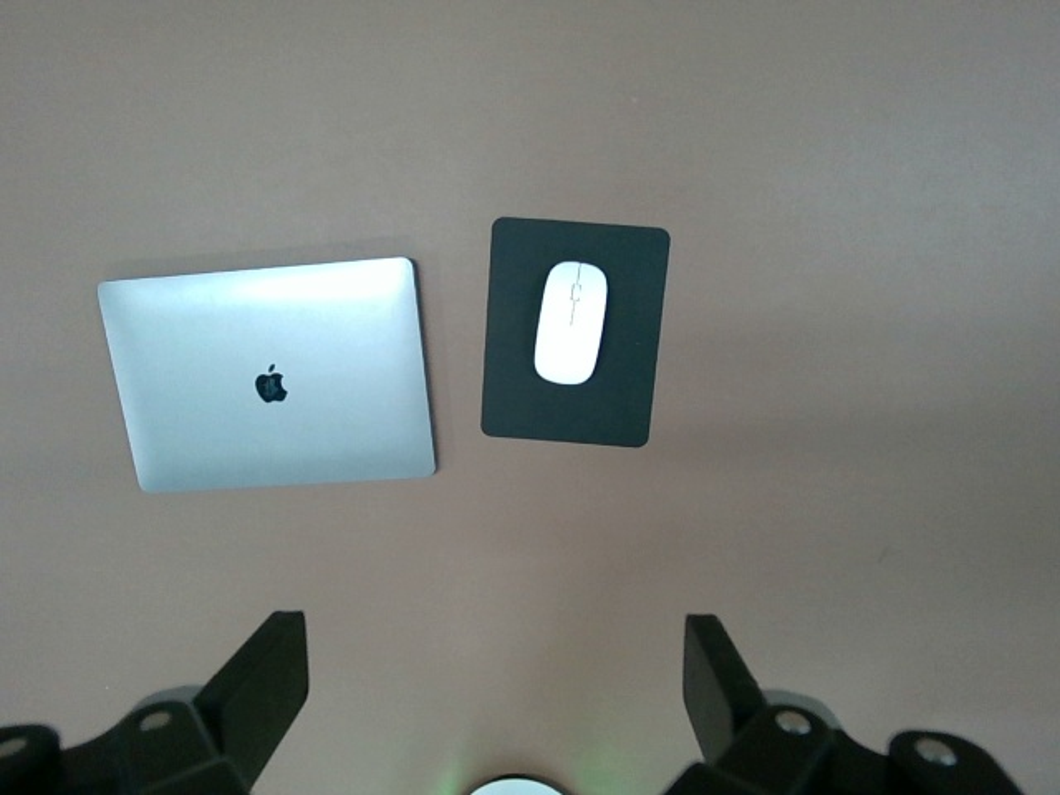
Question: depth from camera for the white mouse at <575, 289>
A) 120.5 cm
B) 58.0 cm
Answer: B

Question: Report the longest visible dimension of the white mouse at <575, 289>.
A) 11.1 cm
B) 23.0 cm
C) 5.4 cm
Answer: A

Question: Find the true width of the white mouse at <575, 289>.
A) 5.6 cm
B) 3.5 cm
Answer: A

